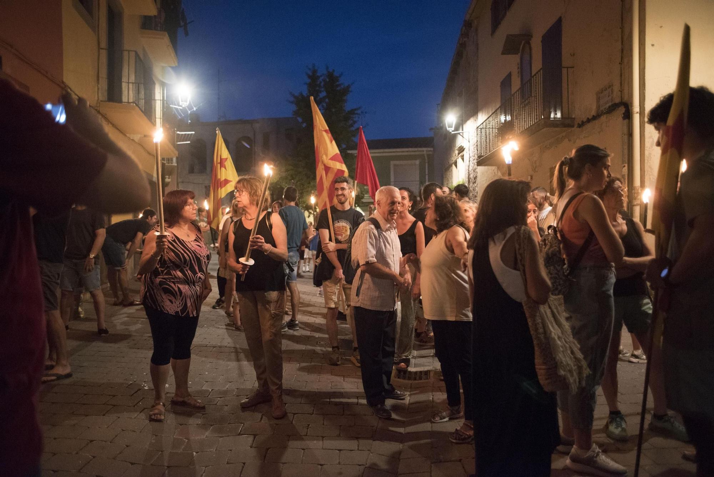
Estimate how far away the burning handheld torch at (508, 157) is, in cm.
473.4
